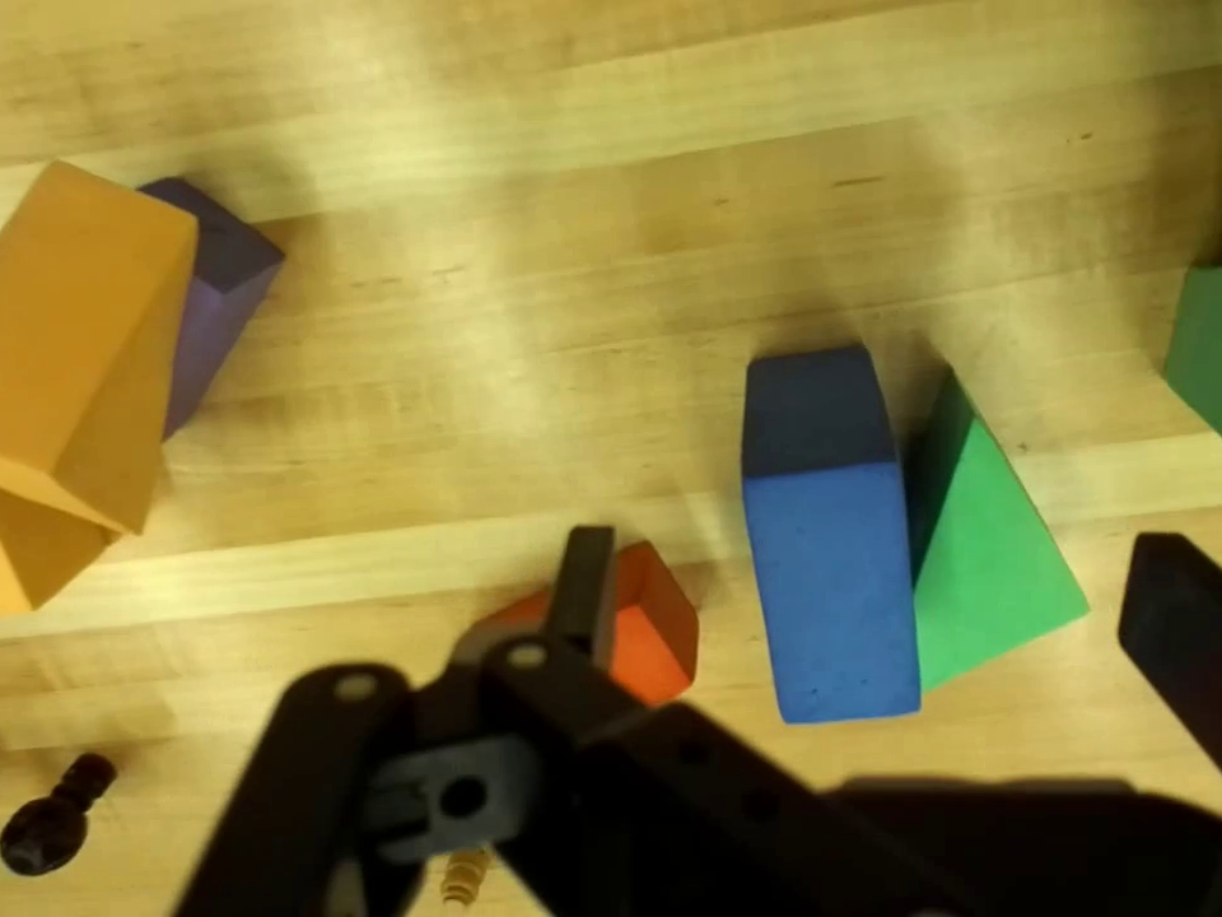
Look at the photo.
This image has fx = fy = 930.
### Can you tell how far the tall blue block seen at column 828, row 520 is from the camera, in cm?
22 cm

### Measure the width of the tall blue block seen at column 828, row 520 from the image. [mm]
36 mm

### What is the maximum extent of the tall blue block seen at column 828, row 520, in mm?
102 mm

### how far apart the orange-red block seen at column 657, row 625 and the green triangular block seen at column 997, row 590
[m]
0.10 m

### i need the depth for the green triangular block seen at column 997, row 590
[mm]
266 mm

